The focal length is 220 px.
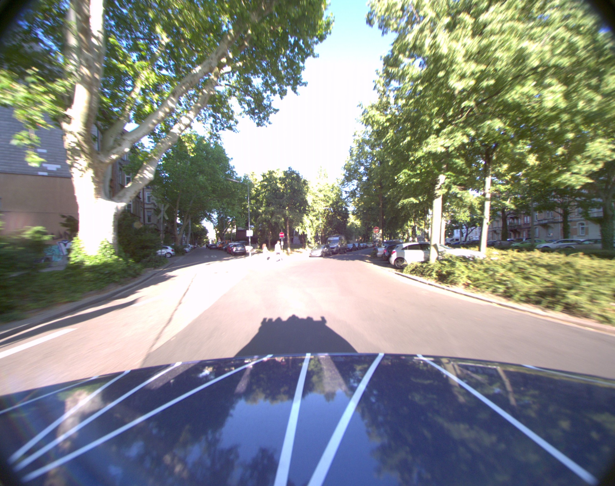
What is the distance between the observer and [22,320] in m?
4.68

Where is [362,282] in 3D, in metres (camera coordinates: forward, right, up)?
(8.35, 2.07, -1.42)

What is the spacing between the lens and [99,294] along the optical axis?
7.06 meters

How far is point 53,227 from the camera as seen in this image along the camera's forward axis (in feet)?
68.2

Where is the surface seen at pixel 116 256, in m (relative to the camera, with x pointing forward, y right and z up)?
(8.87, -7.89, -0.47)

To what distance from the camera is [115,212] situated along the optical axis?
8.90 metres

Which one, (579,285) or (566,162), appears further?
(566,162)

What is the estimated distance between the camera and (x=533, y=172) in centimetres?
824

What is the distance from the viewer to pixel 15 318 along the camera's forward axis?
4.58m

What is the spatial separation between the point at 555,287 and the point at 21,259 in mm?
11944

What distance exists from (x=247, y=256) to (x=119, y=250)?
17005 mm

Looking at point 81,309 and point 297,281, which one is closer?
point 81,309

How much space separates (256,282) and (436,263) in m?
7.25

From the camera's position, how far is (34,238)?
4910 millimetres

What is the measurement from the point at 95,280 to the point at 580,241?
36217 mm

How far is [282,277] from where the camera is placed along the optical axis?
33.8 feet

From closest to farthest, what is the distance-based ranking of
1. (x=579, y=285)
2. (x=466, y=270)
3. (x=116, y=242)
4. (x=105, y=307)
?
(x=579, y=285)
(x=105, y=307)
(x=466, y=270)
(x=116, y=242)

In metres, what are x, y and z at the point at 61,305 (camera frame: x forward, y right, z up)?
(5.59, -6.39, -1.56)

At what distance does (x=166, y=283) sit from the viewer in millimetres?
9378

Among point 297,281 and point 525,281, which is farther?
point 297,281

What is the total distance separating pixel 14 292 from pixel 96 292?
8.19 feet

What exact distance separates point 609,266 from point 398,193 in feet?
21.1

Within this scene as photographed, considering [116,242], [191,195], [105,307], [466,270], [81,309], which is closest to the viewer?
[81,309]
